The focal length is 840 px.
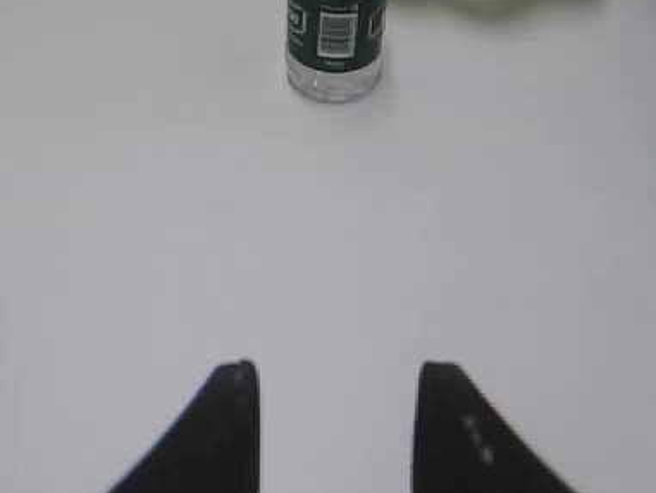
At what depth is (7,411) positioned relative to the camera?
369mm

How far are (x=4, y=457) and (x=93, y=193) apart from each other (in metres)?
0.147

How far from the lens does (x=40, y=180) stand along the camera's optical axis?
452mm

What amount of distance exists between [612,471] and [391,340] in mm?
108

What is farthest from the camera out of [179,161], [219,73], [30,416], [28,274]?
[219,73]

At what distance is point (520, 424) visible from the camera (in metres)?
0.377

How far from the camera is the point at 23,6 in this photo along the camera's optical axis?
546mm

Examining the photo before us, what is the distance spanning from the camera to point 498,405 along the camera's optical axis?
1.254 feet

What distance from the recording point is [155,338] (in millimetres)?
395

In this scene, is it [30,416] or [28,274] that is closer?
[30,416]

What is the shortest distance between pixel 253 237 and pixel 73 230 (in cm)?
9.2

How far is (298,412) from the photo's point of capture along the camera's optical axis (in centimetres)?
37.5

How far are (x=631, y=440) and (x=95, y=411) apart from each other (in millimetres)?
232

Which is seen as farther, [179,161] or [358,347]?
[179,161]

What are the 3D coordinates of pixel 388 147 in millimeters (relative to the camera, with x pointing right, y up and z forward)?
(34, 57, 481)

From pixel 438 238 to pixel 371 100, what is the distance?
4.33 inches

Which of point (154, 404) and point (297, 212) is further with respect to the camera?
point (297, 212)

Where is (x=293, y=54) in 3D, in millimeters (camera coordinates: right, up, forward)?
(-20, 111, 484)

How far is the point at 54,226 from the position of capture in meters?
0.433

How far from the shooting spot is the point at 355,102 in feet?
1.650

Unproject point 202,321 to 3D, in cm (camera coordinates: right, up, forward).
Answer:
(-5.9, -3.5, 40.1)

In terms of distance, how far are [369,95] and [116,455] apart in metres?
0.258

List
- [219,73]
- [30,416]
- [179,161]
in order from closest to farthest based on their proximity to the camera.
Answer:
[30,416] < [179,161] < [219,73]
